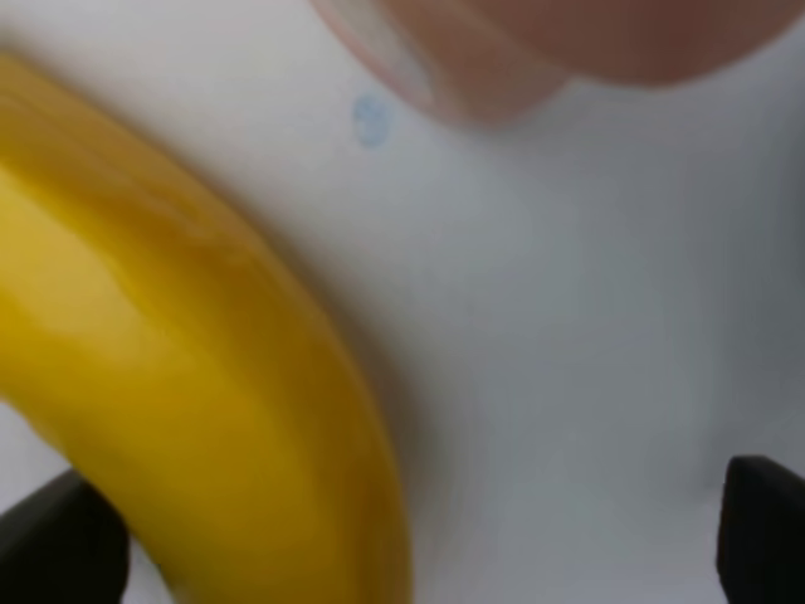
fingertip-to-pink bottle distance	7 cm
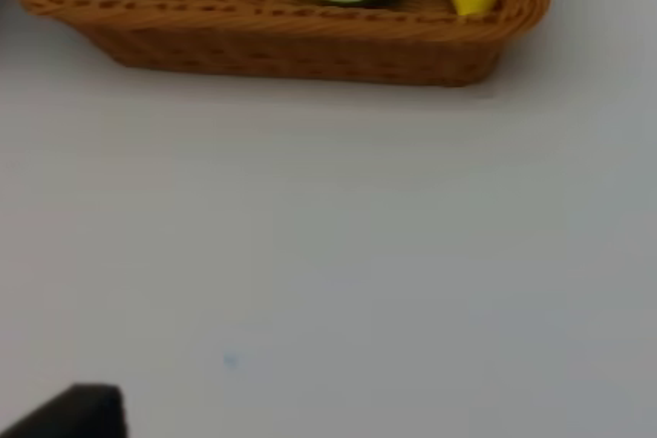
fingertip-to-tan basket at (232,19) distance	41 cm
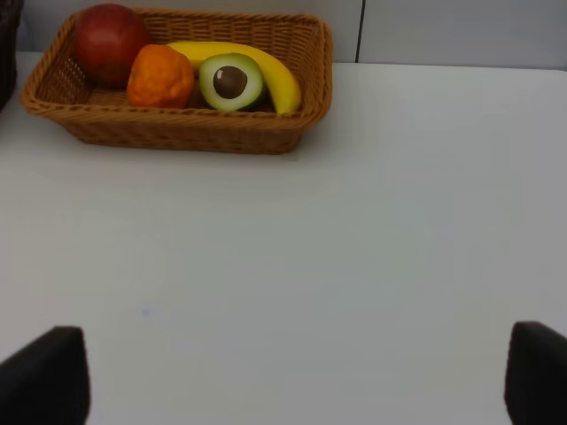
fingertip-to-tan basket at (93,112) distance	43 cm
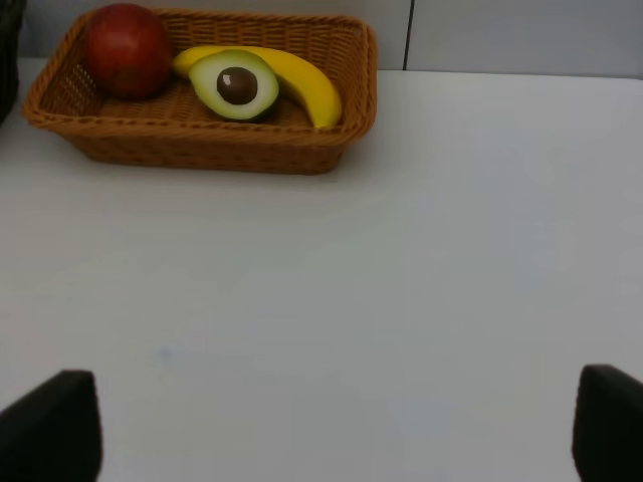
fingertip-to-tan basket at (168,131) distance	41 cm
